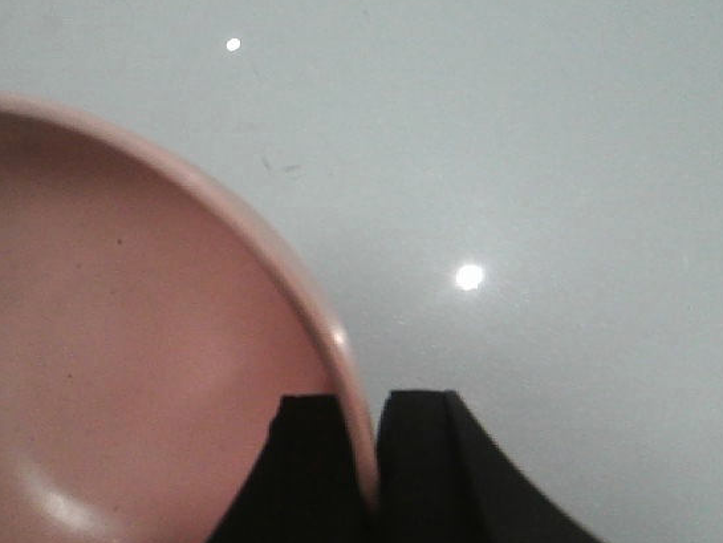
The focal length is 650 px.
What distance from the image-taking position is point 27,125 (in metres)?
0.11

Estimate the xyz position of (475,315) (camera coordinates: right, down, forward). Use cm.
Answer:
(5.5, 2.1, 31.4)

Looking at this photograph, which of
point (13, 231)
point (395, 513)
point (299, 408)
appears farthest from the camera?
point (13, 231)

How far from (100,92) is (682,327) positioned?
0.47m

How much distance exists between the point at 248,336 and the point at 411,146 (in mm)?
265

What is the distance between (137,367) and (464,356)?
0.19 m

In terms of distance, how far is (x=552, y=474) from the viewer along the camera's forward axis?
0.868 feet

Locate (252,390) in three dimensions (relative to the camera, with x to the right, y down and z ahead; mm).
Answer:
(-24, 26, 144)

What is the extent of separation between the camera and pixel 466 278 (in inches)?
12.84

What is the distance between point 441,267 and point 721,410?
5.41 inches

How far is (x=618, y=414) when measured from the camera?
0.877ft

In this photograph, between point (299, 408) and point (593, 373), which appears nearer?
point (299, 408)

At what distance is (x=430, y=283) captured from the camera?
0.33 meters

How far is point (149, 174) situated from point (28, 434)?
7.2 cm

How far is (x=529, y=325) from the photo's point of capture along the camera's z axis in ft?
0.99

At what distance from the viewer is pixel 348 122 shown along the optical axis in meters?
0.41

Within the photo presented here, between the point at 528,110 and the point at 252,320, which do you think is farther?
the point at 528,110

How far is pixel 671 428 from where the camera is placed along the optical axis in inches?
10.15

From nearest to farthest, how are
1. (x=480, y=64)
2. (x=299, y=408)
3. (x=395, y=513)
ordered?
(x=395, y=513)
(x=299, y=408)
(x=480, y=64)

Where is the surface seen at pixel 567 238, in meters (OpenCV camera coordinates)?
(0.100, -0.016, 0.318)

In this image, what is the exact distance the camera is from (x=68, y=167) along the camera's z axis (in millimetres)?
123

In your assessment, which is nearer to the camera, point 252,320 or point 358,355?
point 252,320

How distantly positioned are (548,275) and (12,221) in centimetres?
24.0
